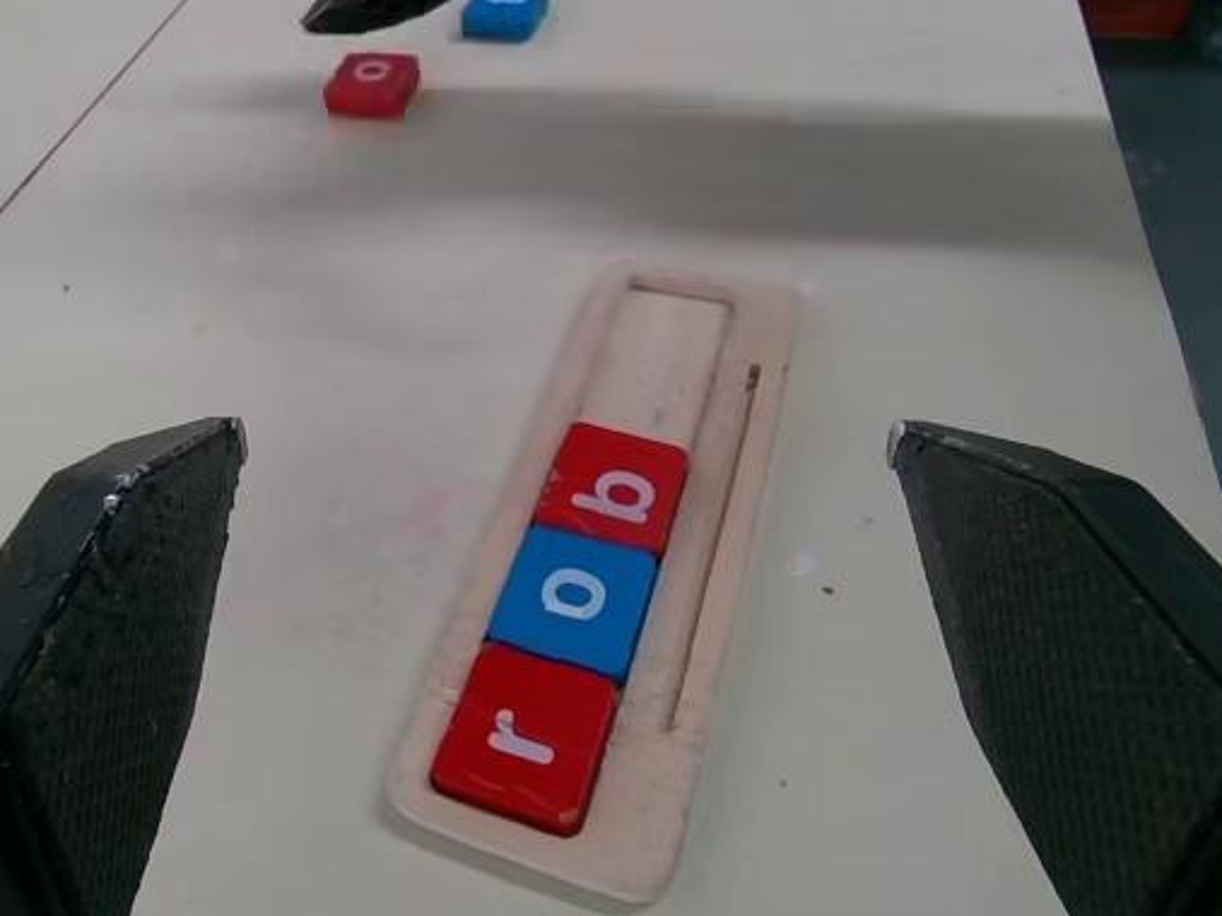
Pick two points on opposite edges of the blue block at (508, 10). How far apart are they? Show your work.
True span ≈ 3.1 cm
Edges: (466, 7), (543, 14)
Apparent span = √((543 - 466)² + (14 - 7)²) = 77 px
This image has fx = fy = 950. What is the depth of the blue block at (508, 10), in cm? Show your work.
Distance = focal length × true span / apparent span = 950 × 3.1 / 77 = 38.2 cm
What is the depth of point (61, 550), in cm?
6.8
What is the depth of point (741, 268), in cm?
28.2
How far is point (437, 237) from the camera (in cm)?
30.2
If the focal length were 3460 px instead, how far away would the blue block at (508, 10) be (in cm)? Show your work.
Distance = focal length × true span / apparent span = 3460 × 3.1 / 77 = 139.3 cm
